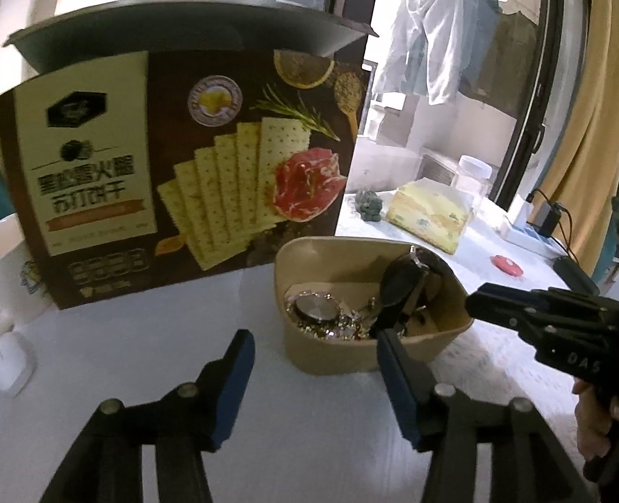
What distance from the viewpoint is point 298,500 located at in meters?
0.12

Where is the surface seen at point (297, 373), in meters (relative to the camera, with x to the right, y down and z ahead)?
(-0.009, 0.093, 0.199)

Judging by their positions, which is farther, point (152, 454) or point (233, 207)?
point (233, 207)

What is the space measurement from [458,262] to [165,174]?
36.7cm

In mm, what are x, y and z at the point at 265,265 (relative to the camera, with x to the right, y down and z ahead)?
(-47, 15, 296)

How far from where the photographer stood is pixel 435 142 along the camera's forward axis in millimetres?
1972

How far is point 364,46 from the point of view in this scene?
0.41 meters

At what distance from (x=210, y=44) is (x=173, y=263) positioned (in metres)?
0.19

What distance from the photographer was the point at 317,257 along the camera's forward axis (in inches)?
10.26

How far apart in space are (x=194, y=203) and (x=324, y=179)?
0.414ft

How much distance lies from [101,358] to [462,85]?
1.79 meters

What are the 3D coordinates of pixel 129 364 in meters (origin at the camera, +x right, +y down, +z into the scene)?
(-0.142, 0.087, 0.173)

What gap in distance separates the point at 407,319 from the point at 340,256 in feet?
0.29

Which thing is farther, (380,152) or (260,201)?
(380,152)

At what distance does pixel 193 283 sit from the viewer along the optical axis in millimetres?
257

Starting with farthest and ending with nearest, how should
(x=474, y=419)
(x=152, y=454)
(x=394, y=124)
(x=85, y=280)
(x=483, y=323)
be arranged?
1. (x=394, y=124)
2. (x=483, y=323)
3. (x=85, y=280)
4. (x=152, y=454)
5. (x=474, y=419)

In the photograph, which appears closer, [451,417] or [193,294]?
[451,417]

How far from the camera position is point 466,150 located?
1.68 m

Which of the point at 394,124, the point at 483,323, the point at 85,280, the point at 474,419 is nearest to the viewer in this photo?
the point at 474,419

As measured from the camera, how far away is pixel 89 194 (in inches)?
6.28

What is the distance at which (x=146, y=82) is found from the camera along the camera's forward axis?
137 mm

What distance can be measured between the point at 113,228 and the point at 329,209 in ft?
0.70

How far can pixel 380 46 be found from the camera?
133.2cm
